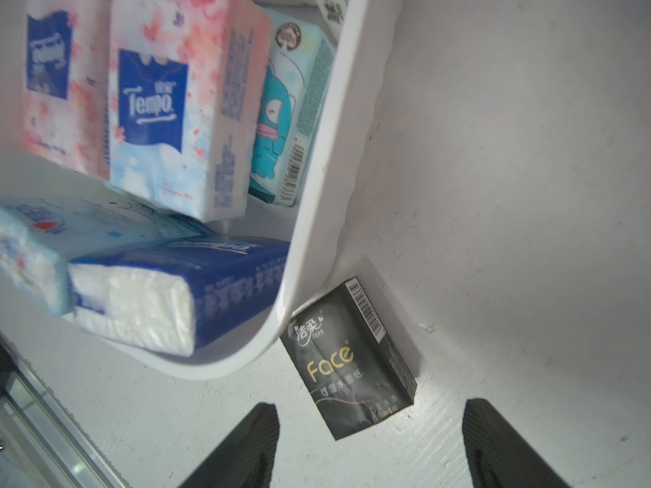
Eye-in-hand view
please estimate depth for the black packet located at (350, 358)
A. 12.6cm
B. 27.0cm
A
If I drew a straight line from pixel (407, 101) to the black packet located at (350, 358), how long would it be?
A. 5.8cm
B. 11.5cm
B
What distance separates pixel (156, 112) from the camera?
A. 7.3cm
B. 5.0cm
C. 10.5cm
C
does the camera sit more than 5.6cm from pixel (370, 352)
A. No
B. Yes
B
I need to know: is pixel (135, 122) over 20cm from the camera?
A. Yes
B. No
B
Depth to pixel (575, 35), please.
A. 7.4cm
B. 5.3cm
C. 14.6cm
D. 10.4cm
D
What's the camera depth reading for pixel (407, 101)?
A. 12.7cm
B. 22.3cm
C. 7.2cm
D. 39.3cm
A
